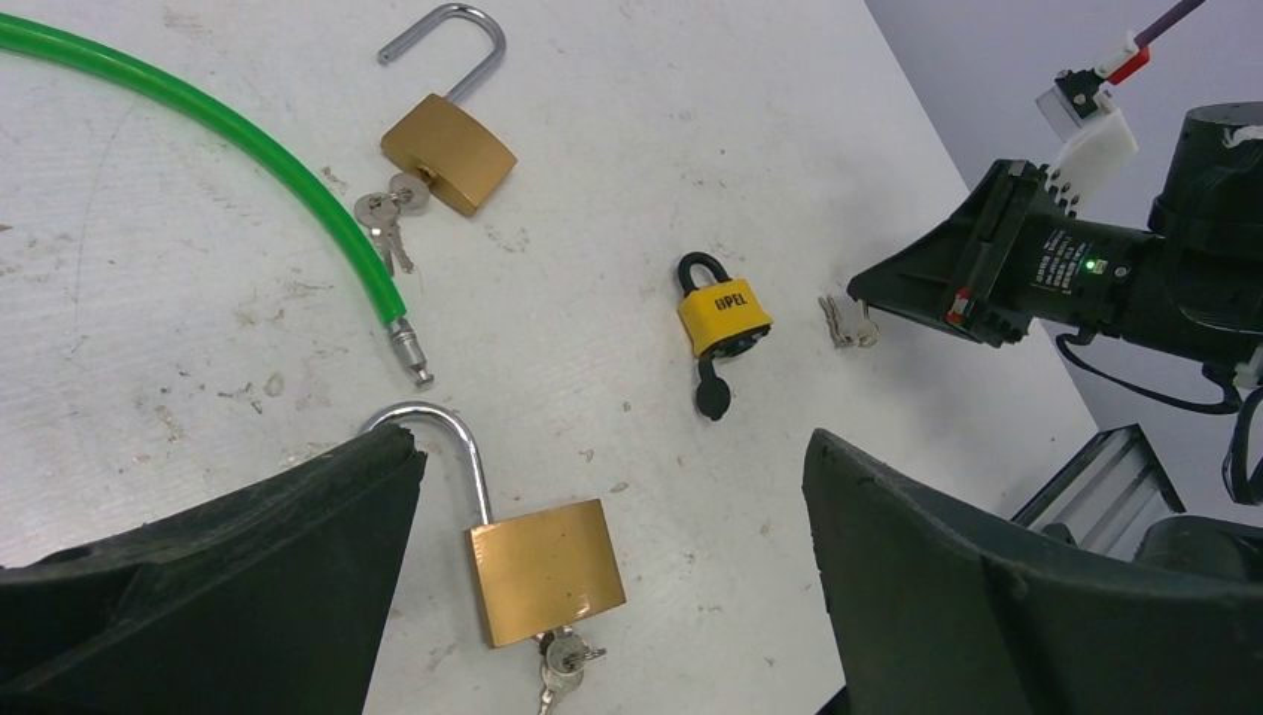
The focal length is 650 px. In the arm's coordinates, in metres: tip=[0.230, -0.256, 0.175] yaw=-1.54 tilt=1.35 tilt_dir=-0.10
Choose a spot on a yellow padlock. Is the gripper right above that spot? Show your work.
Yellow padlock: pixel (726, 321)
Where the gripper would land: (426, 539)
Gap right in the picture ≈ 0.146 m
Gap up in the picture ≈ 0.133 m
Picture right, in the arm's axes = (cos(yaw), sin(yaw)) = (cos(-1.54), sin(-1.54)) = (0.031, -1.000)
Picture up, in the arm's axes = (-sin(yaw), cos(yaw)) = (1.000, 0.031)
Move = gap right * picture right + gap up * picture up = 0.146 * (0.031, -1.000) + 0.133 * (1.000, 0.031) = (0.138, -0.142) m
Goal = tip + move = (0.230, -0.256) + (0.138, -0.142) = (0.368, -0.398) m
Distance to move = sqrt(0.138^2 + (-0.142)^2) = 0.198 m
Lined up (within 0.02 m)? 0.198 >= 0.02, so no
